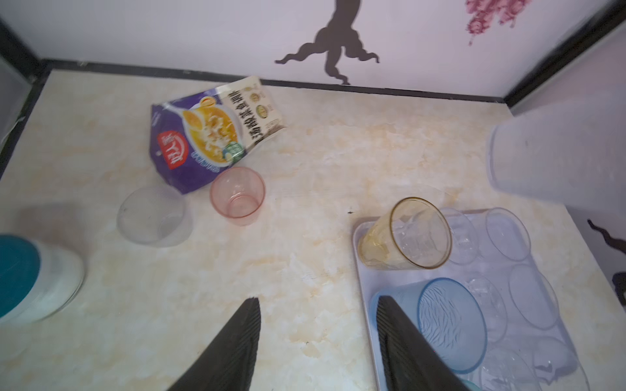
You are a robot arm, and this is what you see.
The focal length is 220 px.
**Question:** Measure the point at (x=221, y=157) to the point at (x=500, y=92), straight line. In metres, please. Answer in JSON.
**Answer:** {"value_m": 0.845}

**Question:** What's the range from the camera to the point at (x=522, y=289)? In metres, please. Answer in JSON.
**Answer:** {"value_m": 0.421}

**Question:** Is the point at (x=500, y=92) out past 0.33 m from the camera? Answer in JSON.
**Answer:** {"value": true}

